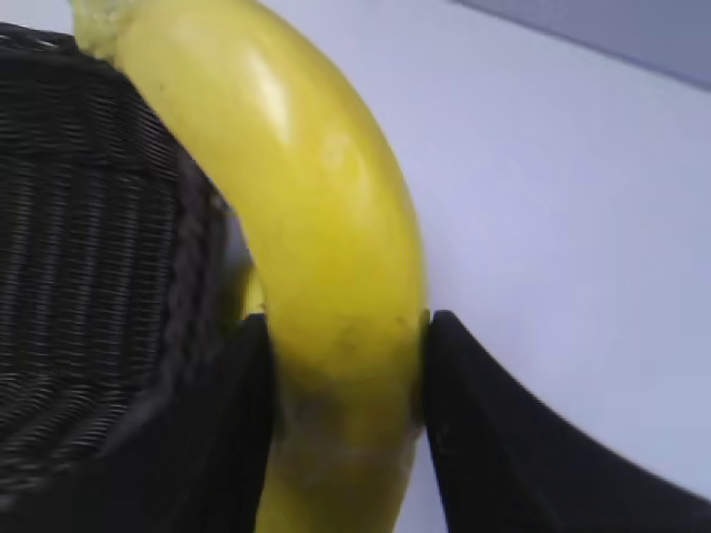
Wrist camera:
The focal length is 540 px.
depth order pixel (386, 300) vs pixel (689, 423) - farther:
Pixel (689, 423).
depth order pixel (633, 238) vs pixel (431, 430) - farther:
Pixel (633, 238).
3D dist pixel (431, 430) to pixel (351, 340):
1.1 in.
distance pixel (211, 43) to pixel (689, 423):
14.8 in.
